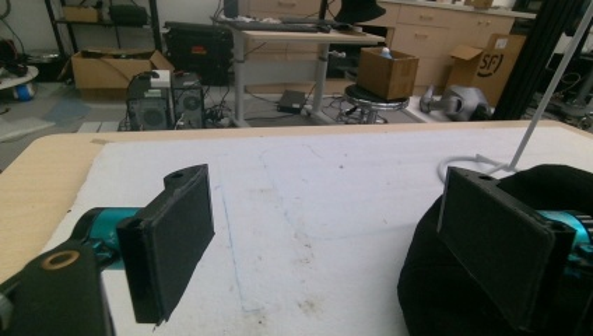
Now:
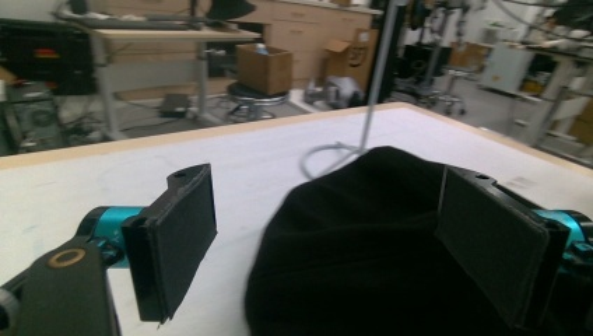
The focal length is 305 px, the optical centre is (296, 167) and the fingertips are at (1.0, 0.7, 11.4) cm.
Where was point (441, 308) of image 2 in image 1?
out of view
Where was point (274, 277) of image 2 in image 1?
[437, 270]
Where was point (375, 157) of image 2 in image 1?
[545, 174]
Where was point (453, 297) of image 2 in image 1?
out of view
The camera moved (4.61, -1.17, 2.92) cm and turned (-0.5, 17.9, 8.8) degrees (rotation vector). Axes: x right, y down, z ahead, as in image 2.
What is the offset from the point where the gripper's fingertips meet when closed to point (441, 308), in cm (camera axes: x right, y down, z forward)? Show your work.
Same point in image 1: out of view, so can't triangulate
Depth by eye: about 15.3 cm
Right of the camera = (x - centre x) * depth / focal length = (441 - 296) * 15.3 / 305 = 7.3 cm
Down from the camera = (y - centre y) * depth / focal length = (308 - 167) * 15.3 / 305 = 7.1 cm
From the fingertips = (right, down, depth) - fingertips = (7.3, 7.1, 15.3) - (1.0, 0.7, 11.4) = (6.3, 6.4, 3.9) cm
Between the fingers? no
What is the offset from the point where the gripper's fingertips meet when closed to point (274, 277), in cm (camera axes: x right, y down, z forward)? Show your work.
Same point in image 1: (437, 270)
Lens distortion: small
Without the rotation = (437, 270) rotated by (0.5, -17.9, -8.8) degrees = (345, 244)
Disparity in x = 345 - 274 = 71 px
Pixels from centre = 345 - 296 = 49 px
Depth = (focal length * move right - pixels from centre * move ahead) / disparity = (305 * 4.61 - 49 * 2.92) / 71 = (1406.05 - 143.08) / 71 = 1262.97 / 71 = 17.8 cm
Right of the camera = (x - centre x) * depth / focal length = (274 - 296) * 17.8 / 305 = -1.3 cm
Down from the camera = (y - centre y) * depth / focal length = (277 - 167) * 17.8 / 305 = 6.4 cm
From the fingertips = (right, down, depth) - fingertips = (-1.3, 6.4, 17.8) - (1.0, 0.7, 11.4) = (-2.3, 5.7, 6.4) cm
Between the fingers? no
